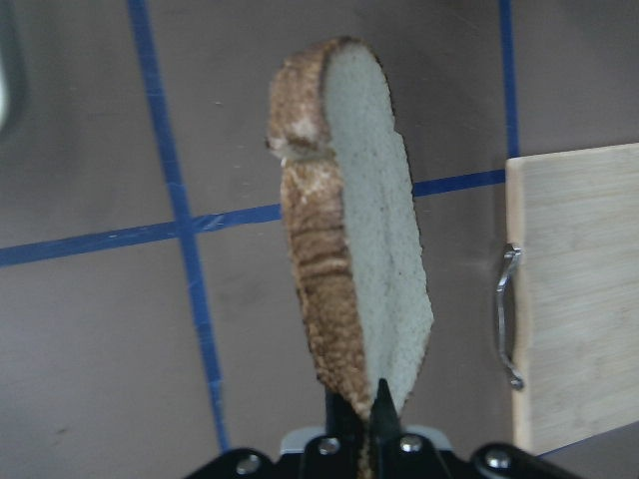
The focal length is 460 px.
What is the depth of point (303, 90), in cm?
11.8
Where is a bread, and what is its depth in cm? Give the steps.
Location: (346, 199)
Endpoints: (316, 44), (381, 376)
Apparent span = √((381 - 316)² + (376 - 44)²) = 338 px
Actual span ≈ 9.7 cm
Distance from the camera = focal length × actual span / apparent span = 460 × 9.7 / 338 = 13.2 cm
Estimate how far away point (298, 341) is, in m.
0.310
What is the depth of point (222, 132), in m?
0.274
